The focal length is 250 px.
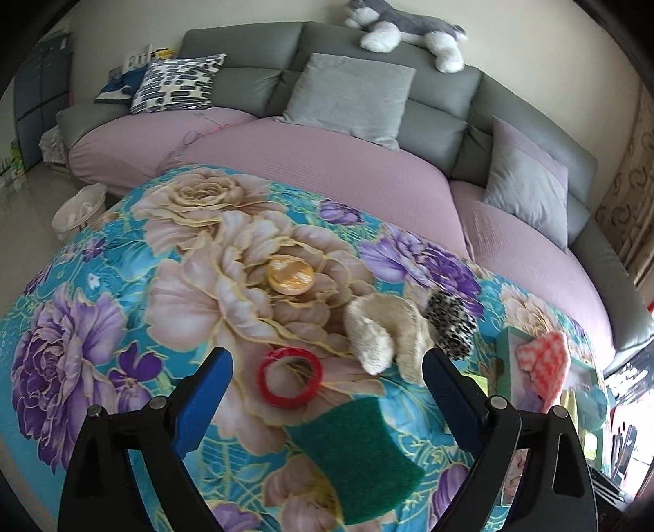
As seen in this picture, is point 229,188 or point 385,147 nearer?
point 229,188

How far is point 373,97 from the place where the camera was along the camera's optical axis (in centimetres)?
64.9

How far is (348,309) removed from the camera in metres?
0.23

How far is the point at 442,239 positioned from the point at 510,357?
0.891 feet

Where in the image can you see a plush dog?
(408, 34)

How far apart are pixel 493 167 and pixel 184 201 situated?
2.871 ft

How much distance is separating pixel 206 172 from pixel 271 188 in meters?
0.14

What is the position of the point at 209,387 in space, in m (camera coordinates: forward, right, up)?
(0.084, -0.045, -0.041)

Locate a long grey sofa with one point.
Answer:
[442,110]

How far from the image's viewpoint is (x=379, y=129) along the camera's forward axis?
0.67 metres

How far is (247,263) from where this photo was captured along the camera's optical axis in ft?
0.92

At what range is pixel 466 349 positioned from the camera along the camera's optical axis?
219 millimetres

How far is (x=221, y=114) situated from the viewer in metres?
0.74

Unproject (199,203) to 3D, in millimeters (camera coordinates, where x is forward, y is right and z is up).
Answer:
(329, -188, 117)

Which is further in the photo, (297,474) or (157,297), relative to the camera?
(157,297)

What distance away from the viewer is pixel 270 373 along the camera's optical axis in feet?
0.68

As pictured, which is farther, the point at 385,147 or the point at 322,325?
the point at 385,147

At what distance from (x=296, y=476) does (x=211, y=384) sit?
0.443ft

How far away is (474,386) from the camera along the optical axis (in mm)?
77
